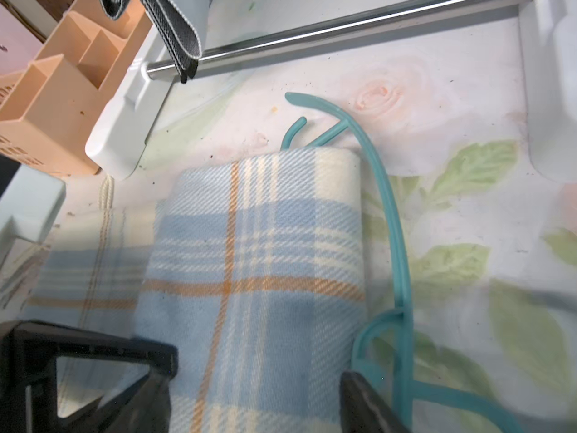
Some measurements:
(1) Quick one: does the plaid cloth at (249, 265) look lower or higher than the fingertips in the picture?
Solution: higher
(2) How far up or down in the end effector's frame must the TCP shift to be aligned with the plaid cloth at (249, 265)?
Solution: 2.1 cm down
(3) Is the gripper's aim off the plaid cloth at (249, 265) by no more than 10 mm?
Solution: no
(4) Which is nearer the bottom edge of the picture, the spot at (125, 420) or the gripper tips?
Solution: the spot at (125, 420)
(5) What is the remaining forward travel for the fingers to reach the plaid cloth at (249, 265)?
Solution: around 8.9 cm
